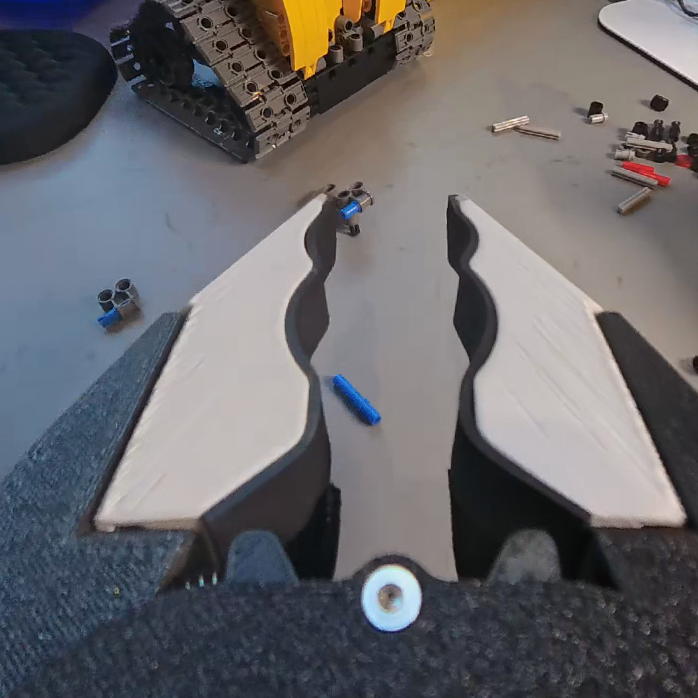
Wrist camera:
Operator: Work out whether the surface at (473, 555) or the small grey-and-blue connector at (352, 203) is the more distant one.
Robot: The small grey-and-blue connector at (352, 203).
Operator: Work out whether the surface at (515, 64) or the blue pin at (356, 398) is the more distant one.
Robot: The surface at (515, 64).
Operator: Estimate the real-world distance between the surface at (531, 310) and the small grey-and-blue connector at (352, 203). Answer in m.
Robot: Approx. 0.155 meters.
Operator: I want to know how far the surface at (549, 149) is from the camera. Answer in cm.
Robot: Approx. 27.4 centimeters.
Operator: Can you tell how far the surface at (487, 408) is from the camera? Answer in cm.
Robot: Approx. 7.7 centimeters.
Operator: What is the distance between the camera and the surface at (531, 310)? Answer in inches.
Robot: Approx. 3.6 inches.
